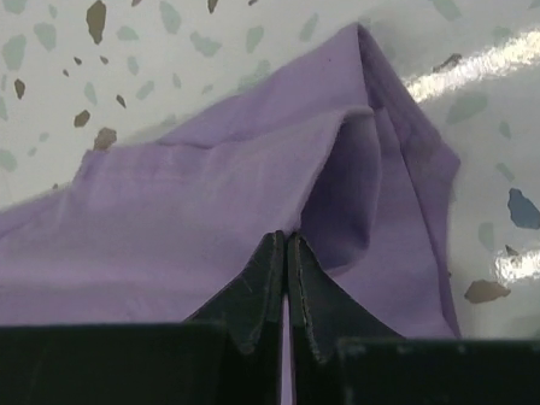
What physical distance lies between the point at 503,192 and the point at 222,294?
17.5 centimetres

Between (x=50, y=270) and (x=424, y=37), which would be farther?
(x=50, y=270)

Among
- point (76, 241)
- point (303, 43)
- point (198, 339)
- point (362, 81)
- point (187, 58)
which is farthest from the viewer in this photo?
point (76, 241)

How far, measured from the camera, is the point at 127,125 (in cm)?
28.7

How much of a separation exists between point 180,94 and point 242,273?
18.5 centimetres

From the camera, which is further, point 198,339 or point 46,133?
point 46,133

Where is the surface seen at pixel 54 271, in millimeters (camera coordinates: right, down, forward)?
(-133, 43, 299)

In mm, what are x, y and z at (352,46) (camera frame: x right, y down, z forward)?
(39, -75, 223)

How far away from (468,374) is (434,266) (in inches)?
8.28

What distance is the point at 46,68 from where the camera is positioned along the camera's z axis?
0.988ft

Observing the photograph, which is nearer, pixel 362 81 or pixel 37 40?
pixel 362 81

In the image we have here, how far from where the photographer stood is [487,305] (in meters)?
0.23

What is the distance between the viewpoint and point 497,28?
21.1cm

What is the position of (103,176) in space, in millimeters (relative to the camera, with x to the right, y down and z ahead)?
(-99, -15, 284)

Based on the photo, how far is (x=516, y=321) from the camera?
228 millimetres

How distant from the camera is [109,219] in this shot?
0.927 ft

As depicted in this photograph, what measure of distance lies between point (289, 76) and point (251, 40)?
0.117ft

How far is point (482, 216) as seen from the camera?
226mm

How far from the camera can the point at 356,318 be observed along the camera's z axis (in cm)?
8.3

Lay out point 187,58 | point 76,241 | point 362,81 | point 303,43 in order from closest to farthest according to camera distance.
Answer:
point 362,81 < point 303,43 < point 187,58 < point 76,241

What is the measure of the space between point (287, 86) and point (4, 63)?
0.657 feet

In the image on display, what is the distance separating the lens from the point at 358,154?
225 millimetres

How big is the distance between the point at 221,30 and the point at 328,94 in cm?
7.5
